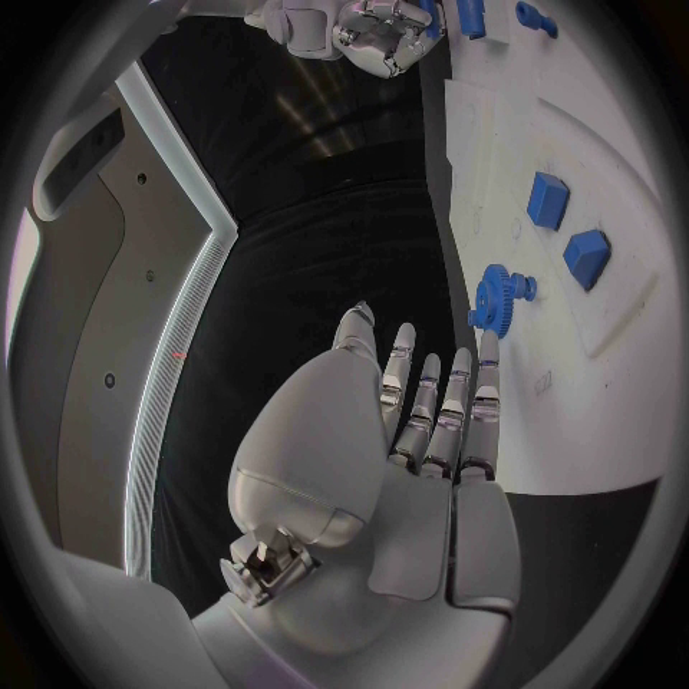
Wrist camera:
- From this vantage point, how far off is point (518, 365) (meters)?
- 0.105 m
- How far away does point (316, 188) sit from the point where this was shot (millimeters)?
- 1111 mm
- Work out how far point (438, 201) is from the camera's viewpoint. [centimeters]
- 36.8 cm
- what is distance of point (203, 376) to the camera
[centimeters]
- 89.6 cm
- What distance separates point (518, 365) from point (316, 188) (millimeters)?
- 1355 mm
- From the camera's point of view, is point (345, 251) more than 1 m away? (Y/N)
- N
